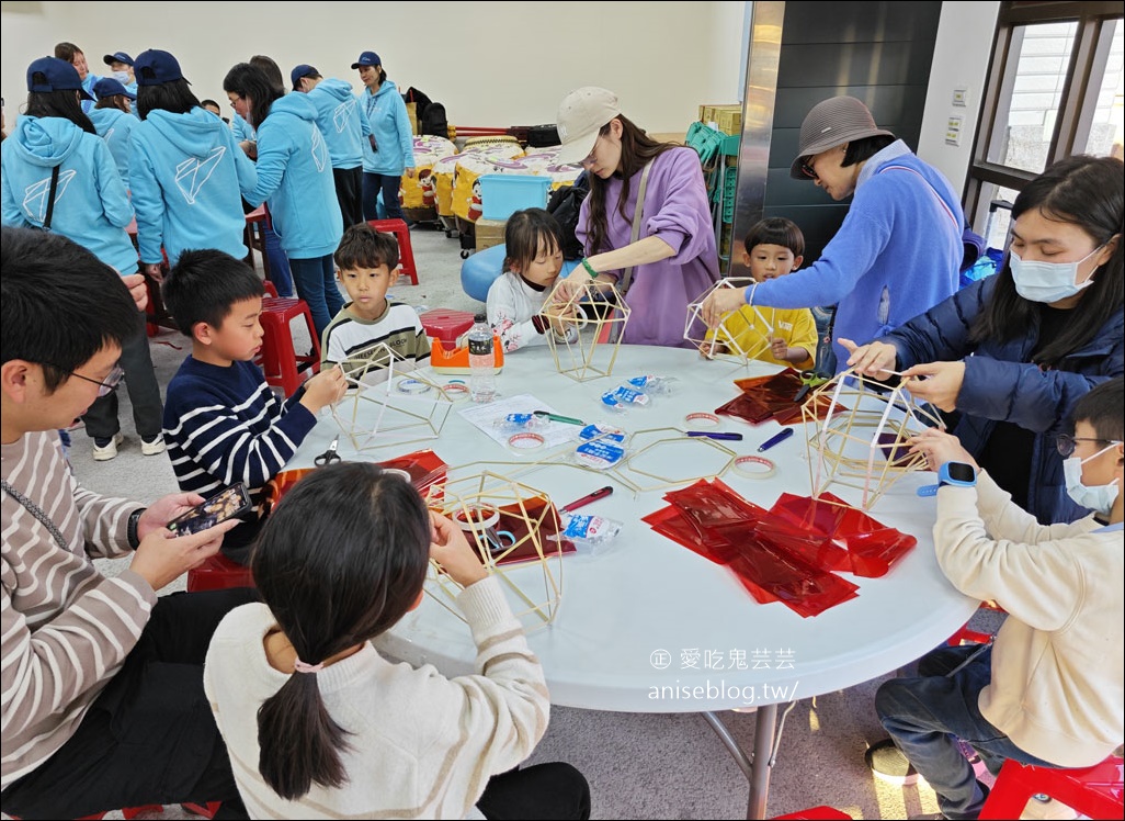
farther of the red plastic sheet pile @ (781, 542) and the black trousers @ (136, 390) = The black trousers.
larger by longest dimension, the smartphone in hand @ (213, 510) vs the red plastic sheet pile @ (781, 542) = The red plastic sheet pile.
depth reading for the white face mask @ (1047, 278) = 5.5 feet.
